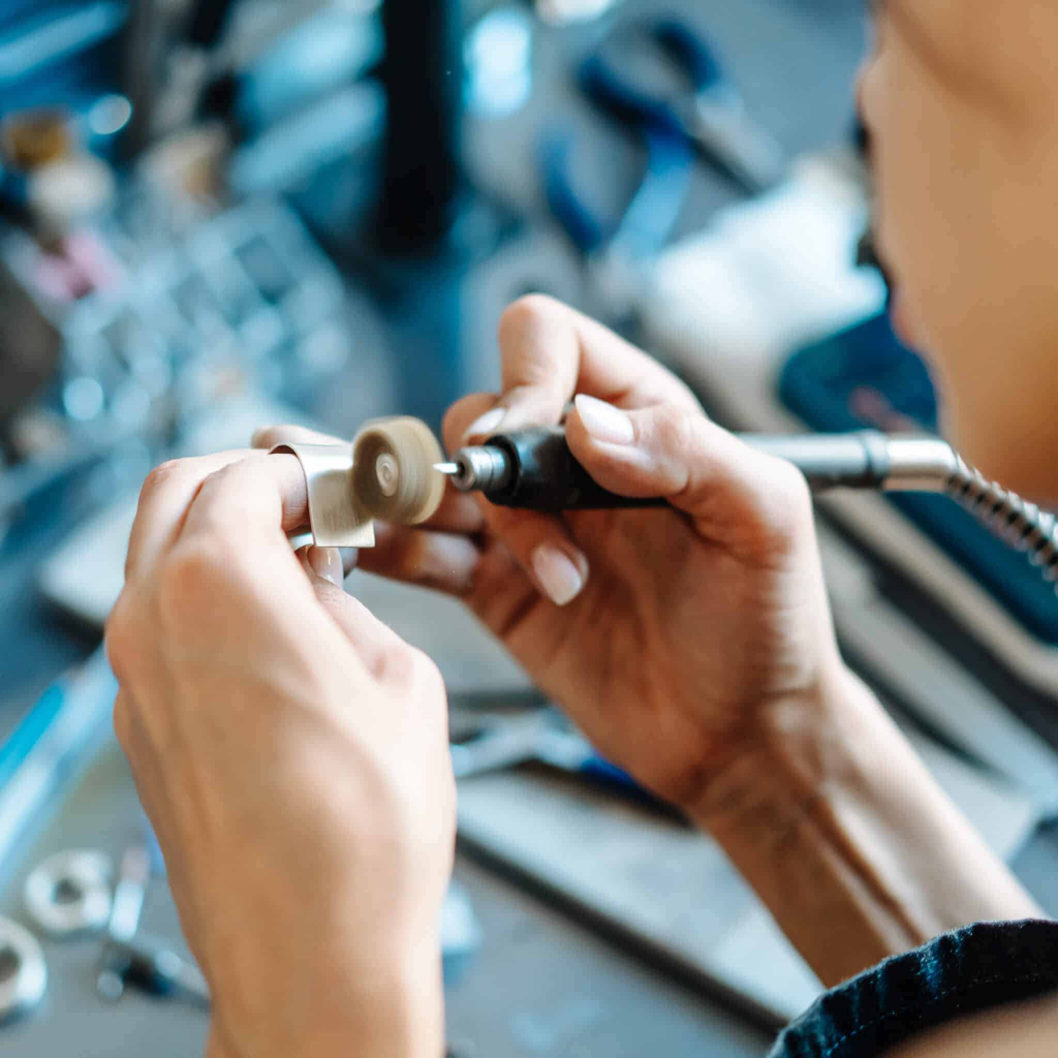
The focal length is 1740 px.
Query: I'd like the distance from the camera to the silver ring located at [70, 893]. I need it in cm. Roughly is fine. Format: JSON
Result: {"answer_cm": 49}
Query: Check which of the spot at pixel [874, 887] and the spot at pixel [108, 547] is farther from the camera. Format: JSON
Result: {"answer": "spot at pixel [108, 547]"}
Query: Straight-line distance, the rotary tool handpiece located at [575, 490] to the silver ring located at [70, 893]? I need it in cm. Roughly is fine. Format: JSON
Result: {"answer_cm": 19}
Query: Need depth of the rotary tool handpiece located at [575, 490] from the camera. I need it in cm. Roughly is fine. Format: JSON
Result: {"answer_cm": 43}
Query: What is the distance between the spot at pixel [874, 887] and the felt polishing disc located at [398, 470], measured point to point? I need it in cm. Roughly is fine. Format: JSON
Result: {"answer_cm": 19}
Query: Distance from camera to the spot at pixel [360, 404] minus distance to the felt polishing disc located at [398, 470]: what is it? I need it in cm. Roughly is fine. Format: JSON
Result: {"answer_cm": 29}
